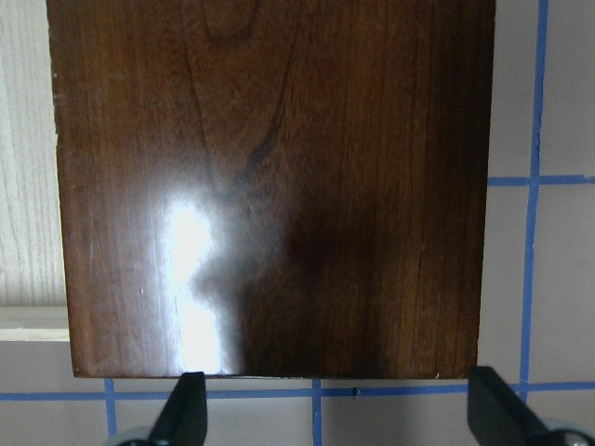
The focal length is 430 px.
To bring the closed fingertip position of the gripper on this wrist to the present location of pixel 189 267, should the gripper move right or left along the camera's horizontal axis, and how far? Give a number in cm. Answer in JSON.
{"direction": "left", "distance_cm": 8.7}

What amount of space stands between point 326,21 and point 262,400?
41.5 cm

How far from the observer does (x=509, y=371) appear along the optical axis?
0.504 m

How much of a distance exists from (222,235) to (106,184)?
0.269ft

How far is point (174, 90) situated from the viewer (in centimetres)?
27.3

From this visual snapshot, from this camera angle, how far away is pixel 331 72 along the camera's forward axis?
0.893ft

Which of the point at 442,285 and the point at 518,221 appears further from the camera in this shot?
the point at 518,221

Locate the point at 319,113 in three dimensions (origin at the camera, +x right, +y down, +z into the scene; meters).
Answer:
(0.011, -0.069, 0.275)

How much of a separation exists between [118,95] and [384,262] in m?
0.203

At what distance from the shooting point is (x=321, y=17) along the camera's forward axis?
26.8 centimetres

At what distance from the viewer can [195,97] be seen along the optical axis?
27.4 cm

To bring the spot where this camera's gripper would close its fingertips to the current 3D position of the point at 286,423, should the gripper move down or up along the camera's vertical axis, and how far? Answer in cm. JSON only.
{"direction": "down", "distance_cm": 17.9}

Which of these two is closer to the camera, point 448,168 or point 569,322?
point 448,168

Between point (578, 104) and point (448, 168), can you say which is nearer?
point (448, 168)

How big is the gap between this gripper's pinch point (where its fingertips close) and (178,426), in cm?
6.4

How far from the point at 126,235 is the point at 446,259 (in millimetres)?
212

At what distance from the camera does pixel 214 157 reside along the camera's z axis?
0.278 m

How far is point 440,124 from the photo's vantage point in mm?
275

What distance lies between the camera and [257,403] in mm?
506

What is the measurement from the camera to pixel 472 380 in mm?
141

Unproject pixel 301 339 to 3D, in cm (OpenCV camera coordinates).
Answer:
(0.0, 8.0, 29.2)

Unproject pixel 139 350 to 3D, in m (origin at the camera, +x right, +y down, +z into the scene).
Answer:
(-0.110, 0.088, 0.293)

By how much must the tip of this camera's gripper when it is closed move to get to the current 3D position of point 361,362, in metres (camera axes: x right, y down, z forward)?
(0.029, 0.038, 0.133)

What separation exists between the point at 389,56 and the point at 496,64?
0.833 feet

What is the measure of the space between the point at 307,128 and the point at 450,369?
18.8 cm
